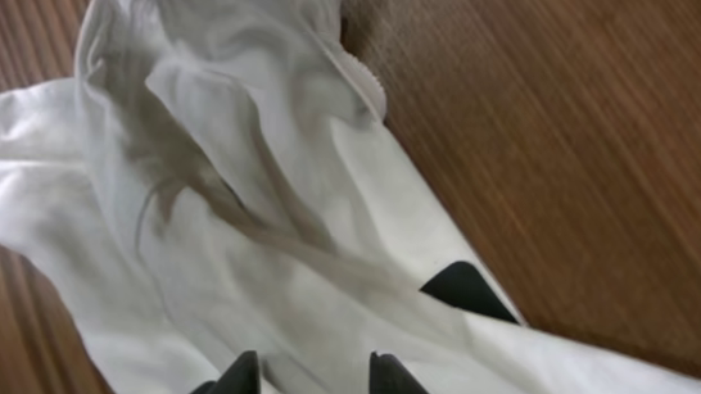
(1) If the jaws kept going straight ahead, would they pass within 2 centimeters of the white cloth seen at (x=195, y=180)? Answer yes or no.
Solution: no
